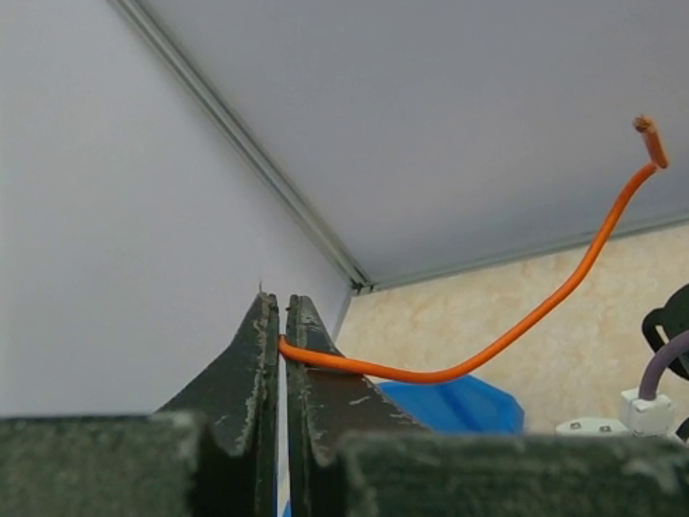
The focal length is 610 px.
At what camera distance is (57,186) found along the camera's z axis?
762 millimetres

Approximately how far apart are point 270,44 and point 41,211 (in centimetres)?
41.3

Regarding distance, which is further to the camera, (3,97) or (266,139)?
(266,139)

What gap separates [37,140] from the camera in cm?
75.3

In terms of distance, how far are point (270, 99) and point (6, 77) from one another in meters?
0.396

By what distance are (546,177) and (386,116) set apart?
0.831ft

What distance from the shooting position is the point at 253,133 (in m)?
1.038

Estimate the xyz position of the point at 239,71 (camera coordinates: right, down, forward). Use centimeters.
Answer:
(-16.8, -29.8, 95.2)

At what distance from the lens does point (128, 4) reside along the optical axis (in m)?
0.900

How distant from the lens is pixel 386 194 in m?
1.047

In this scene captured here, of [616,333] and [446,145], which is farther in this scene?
[446,145]

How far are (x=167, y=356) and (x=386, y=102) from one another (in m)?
0.490

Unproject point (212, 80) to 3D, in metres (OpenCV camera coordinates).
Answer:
(-0.218, -0.294, 0.979)

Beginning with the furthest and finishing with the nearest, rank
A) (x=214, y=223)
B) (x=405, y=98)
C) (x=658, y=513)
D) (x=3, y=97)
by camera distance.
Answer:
(x=214, y=223)
(x=405, y=98)
(x=3, y=97)
(x=658, y=513)

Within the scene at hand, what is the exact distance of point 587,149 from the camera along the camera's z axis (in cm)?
88.2

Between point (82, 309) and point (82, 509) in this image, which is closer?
point (82, 509)

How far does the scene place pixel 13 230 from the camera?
0.706 metres

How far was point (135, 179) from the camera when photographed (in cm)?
86.3

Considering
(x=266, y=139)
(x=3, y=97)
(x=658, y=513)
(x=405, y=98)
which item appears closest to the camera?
(x=658, y=513)

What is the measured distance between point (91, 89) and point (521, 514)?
913 millimetres

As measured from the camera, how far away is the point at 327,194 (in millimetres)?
1088

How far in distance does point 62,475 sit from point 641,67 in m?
0.872

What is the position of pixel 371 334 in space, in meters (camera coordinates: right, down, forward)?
(0.042, 0.128, 1.047)
